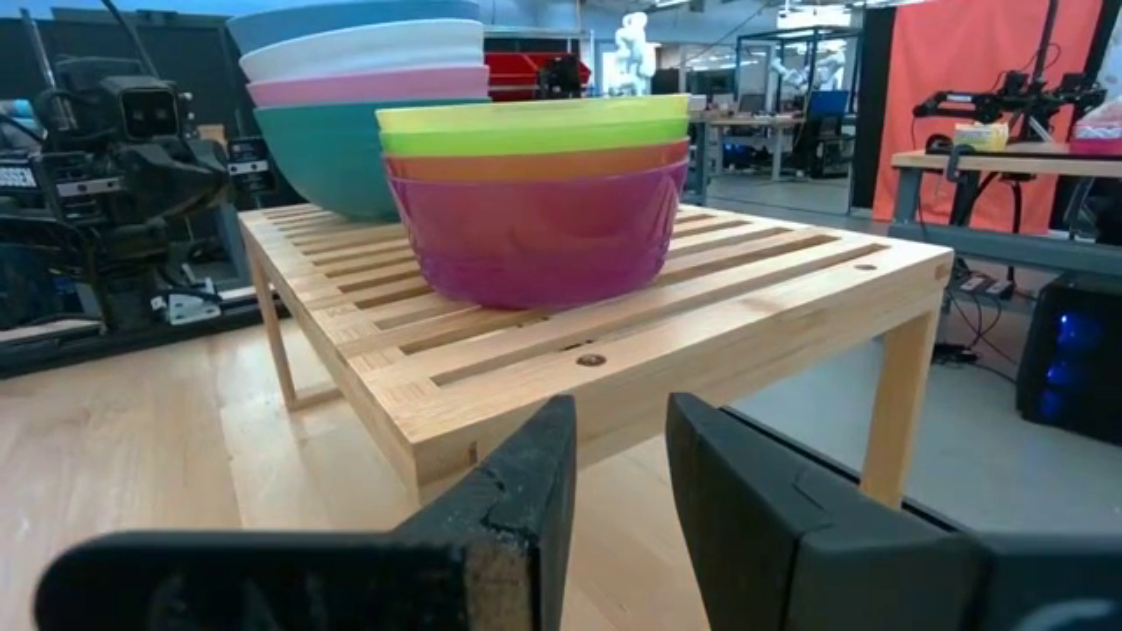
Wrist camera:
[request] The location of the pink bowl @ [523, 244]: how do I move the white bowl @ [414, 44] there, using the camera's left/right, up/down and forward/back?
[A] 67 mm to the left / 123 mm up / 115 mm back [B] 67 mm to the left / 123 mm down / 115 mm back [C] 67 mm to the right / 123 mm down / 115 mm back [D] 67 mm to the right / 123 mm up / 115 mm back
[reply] C
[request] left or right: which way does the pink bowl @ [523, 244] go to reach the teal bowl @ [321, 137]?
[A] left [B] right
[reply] A
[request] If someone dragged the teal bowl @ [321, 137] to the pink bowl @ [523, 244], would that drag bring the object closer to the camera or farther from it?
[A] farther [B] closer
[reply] B
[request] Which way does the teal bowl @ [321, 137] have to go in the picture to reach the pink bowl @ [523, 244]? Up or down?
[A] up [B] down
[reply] B
